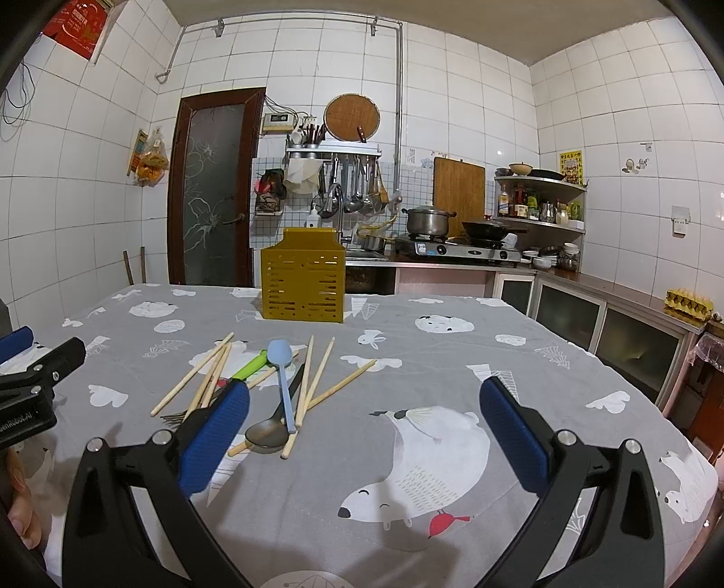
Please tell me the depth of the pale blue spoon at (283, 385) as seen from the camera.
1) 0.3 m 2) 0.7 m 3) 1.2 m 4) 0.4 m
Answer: 1
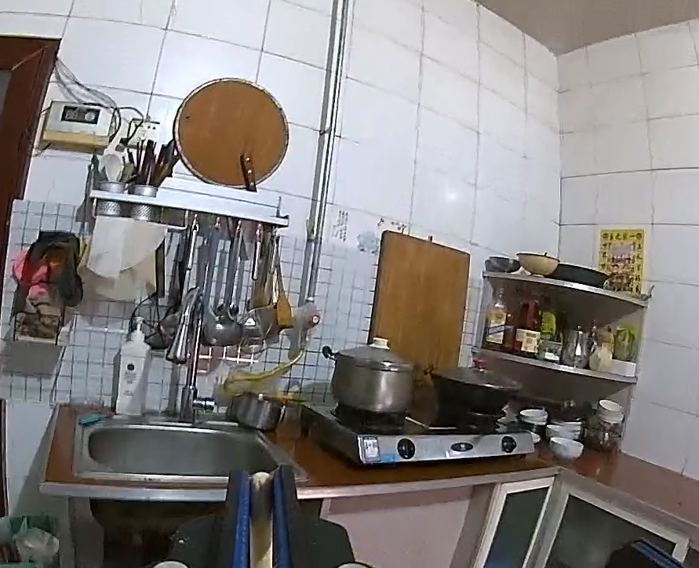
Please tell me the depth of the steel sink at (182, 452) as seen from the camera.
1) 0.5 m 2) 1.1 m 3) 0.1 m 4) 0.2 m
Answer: 2
